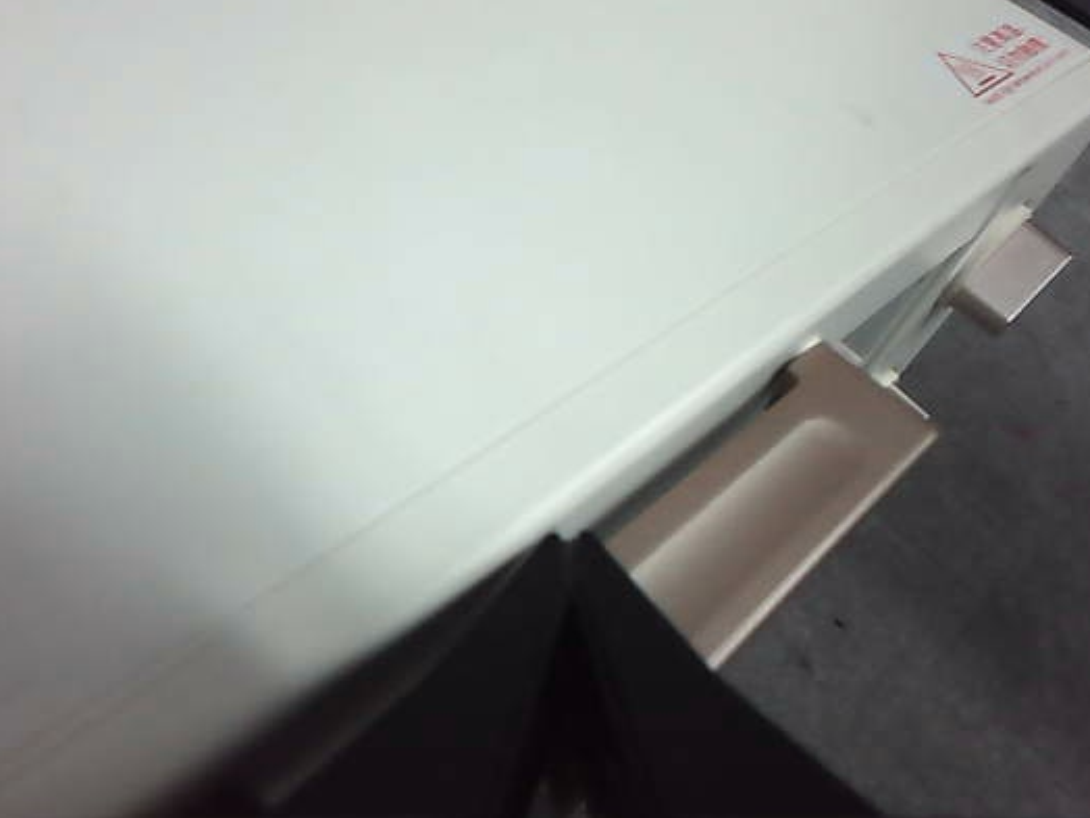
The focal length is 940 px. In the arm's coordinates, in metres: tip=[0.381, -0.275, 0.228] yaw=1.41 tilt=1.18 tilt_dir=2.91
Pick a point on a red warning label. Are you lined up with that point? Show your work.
Red warning label: at (1003, 63)
Spot straight below the gripper: (578, 559)
Error right in the picture ≈ 0.104 m
Error up in the picture ≈ 0.147 m
Picture right, in the arm's axes = (cos(yaw), sin(yaw)) = (cos(1.41), sin(1.41)) = (0.160, 0.987)
Picture up, in the arm's axes = (-sin(yaw), cos(yaw)) = (-0.987, 0.160)
Move = error right × picture right + error up × picture up = 0.104 × (0.160, 0.987) + 0.147 × (-0.987, 0.160) = (-0.128, 0.126) m
Target = tip + move = (0.381, -0.275) + (-0.128, 0.126) = (0.253, -0.149) m
Distance to move = √((-0.128)² + 0.126²) = 0.180 m
Lined up (within 0.02 m)? 0.180 ≥ 0.02, so no
